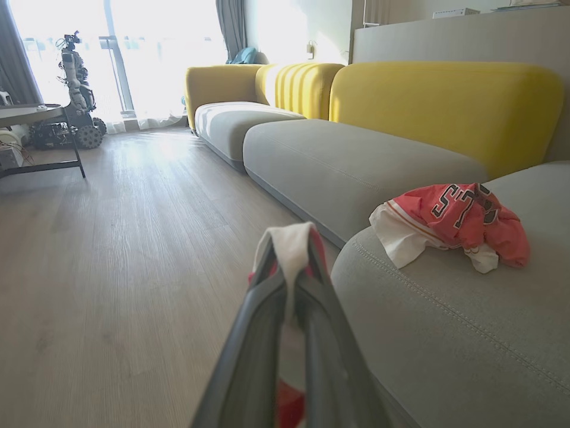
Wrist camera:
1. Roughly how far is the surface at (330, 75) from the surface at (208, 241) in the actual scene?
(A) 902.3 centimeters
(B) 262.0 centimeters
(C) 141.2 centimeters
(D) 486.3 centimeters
(C)
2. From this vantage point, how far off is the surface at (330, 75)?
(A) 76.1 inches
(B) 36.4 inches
(A)
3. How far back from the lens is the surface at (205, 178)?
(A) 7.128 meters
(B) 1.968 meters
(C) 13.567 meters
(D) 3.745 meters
(B)
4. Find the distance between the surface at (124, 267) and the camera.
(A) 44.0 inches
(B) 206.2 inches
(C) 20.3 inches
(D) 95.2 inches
(A)
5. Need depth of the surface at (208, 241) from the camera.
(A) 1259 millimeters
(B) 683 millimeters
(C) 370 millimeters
(A)
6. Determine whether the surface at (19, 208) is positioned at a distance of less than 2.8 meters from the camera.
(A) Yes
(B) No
(A)
